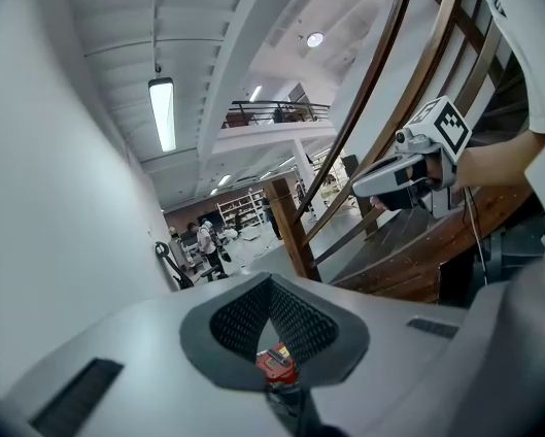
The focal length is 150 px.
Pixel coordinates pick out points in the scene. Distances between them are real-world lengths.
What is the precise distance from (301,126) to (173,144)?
3612 mm

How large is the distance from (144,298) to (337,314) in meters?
1.297

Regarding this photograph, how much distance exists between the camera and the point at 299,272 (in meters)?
1.453

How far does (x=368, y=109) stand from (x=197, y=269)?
10.532ft

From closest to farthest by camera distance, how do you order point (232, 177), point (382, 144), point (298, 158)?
point (382, 144), point (298, 158), point (232, 177)

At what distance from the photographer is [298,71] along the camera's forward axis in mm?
4009

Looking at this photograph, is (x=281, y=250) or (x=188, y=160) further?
(x=281, y=250)

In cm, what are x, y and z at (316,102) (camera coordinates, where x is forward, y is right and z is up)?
(483.2, 172.4, 436.4)

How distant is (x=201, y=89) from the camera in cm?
129.3

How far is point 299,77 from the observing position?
432.7 cm

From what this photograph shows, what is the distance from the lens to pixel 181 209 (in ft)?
18.840

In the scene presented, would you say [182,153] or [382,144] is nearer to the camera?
[382,144]

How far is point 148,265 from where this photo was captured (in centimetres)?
119.6

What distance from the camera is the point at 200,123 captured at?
1.943 m

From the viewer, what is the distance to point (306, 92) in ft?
15.115

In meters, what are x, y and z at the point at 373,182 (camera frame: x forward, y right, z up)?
(0.188, 0.139, 0.046)

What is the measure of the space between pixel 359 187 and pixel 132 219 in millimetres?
1734

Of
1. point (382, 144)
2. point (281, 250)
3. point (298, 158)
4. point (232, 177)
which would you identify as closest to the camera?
point (382, 144)

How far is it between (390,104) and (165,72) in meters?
2.382

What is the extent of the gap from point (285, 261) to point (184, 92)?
2950 mm

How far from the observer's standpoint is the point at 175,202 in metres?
5.459

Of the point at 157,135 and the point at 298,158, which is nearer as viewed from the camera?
the point at 157,135

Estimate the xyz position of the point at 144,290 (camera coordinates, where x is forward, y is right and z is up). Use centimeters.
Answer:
(89.5, -91.3, -54.5)
